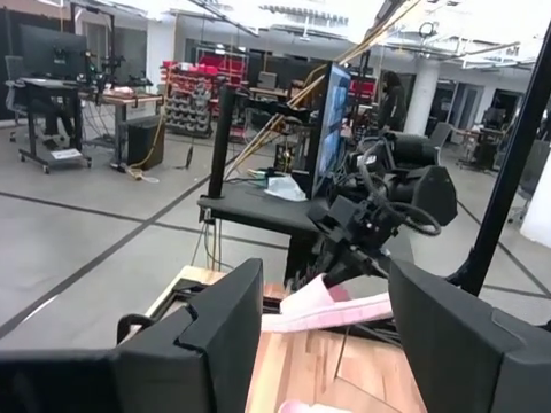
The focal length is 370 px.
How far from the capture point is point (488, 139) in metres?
4.987

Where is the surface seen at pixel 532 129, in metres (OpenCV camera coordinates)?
(0.476, -0.144, 0.661)

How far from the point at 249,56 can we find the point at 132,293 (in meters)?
3.953

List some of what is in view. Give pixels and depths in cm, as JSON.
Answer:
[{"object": "grey concrete floor", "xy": [38, 230], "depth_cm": 308.6}]

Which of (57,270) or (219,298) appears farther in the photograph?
(57,270)

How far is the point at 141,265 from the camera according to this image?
2.786m

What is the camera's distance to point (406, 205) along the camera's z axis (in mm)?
453

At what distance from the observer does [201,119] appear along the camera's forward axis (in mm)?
5584

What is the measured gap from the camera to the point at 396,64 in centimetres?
508.1

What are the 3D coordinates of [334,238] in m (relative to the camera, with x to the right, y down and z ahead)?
(0.084, 0.044, 0.521)

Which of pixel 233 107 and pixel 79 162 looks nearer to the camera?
pixel 233 107

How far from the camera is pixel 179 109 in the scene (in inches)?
217.86

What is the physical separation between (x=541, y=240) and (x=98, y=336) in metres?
4.137

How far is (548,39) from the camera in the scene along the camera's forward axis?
612 millimetres

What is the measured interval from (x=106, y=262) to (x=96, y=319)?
2.179 feet

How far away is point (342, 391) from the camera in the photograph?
0.761 metres

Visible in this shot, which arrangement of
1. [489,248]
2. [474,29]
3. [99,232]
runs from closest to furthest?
1. [489,248]
2. [99,232]
3. [474,29]

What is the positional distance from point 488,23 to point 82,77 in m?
4.995
